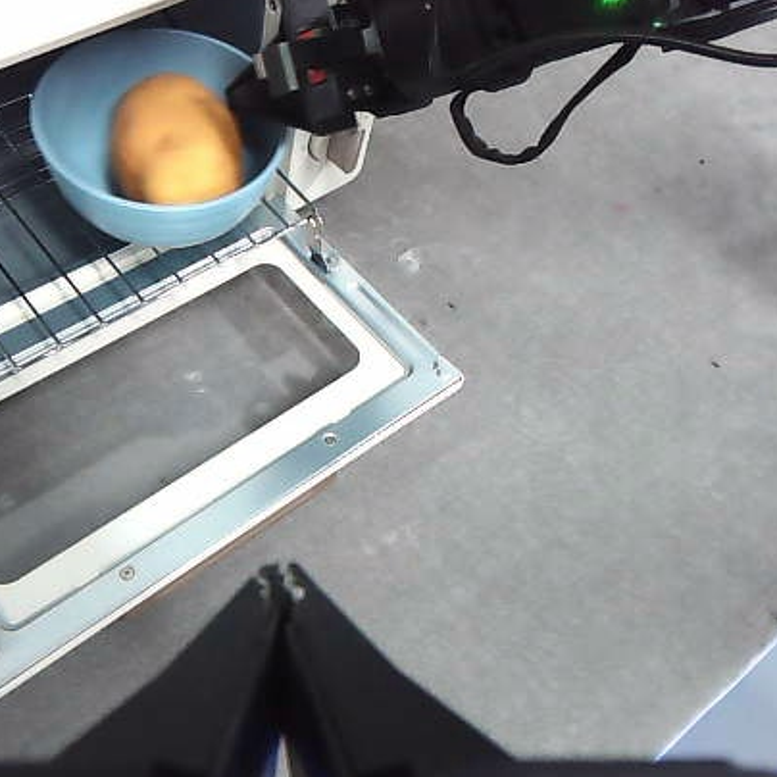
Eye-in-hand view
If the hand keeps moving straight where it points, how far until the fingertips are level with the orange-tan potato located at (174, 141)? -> 34.5 cm
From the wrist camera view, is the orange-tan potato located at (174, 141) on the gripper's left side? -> yep
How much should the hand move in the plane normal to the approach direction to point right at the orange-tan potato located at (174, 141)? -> left by 5.3 cm and up by 4.7 cm
